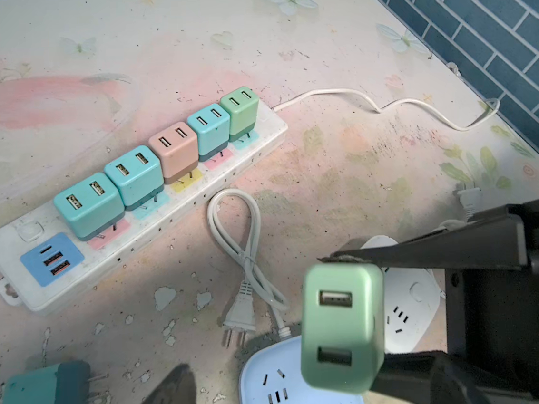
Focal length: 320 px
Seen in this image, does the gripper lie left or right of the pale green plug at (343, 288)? left
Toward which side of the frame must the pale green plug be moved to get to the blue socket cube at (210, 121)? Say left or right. left
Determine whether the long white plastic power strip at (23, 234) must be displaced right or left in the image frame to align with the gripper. right
